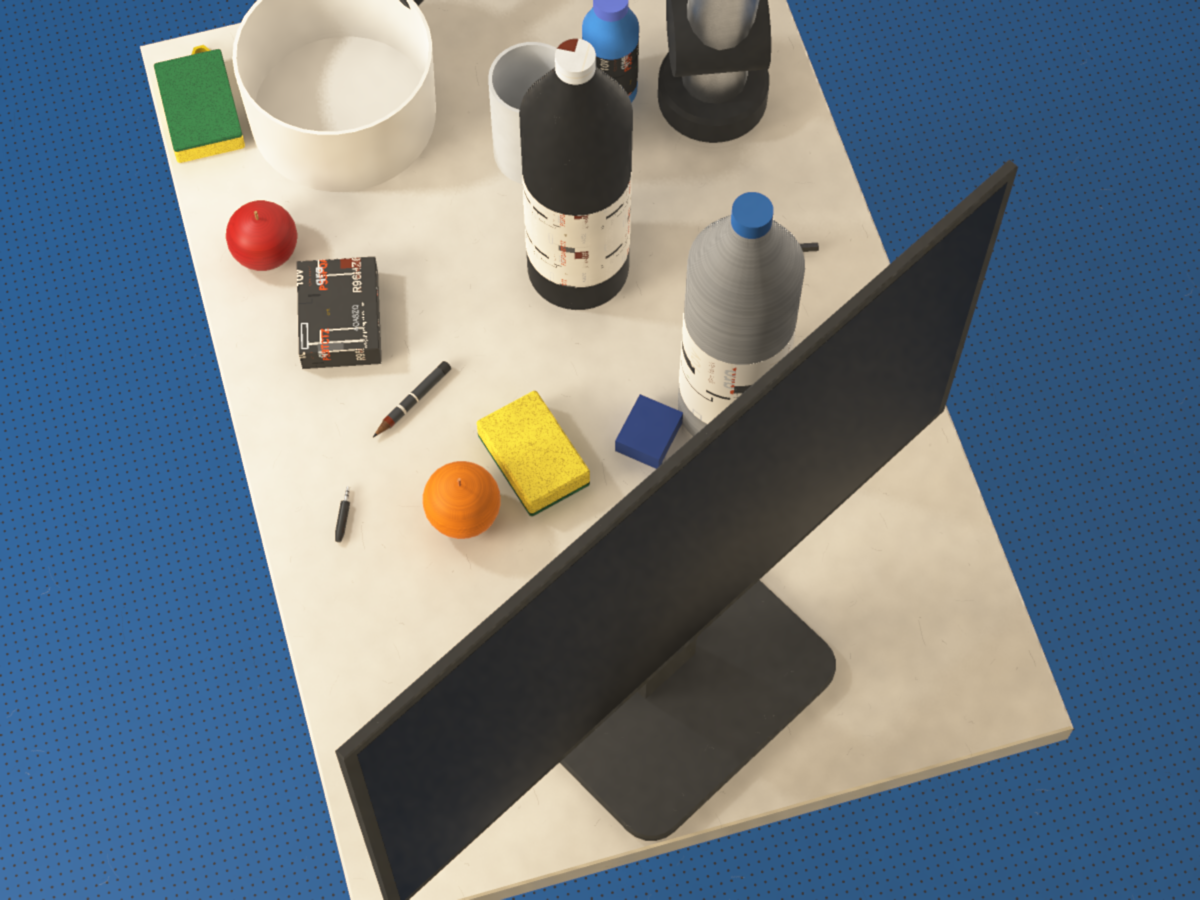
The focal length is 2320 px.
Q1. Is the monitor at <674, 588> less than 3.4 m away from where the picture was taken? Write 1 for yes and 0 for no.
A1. 1

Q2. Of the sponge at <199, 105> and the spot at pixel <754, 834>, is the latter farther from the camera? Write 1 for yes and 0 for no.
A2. 1

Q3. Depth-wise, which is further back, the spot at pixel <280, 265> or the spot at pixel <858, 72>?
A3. I think the spot at pixel <858, 72>.

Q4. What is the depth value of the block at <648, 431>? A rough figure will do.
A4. Roughly 1.9 m from the viewpoint.

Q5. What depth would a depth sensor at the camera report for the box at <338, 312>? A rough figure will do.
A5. Maybe 1.9 m.

